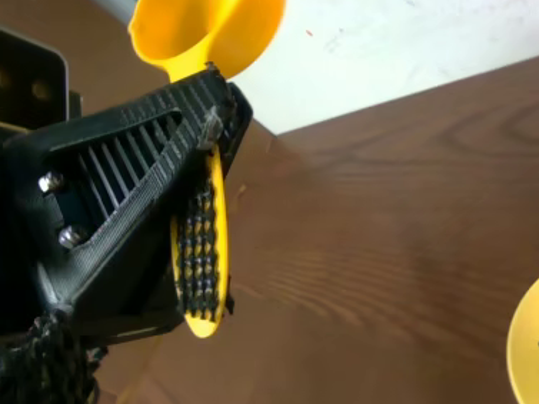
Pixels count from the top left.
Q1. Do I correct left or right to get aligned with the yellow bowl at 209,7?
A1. Left

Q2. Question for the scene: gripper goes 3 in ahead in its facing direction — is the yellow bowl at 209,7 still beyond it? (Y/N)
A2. Y

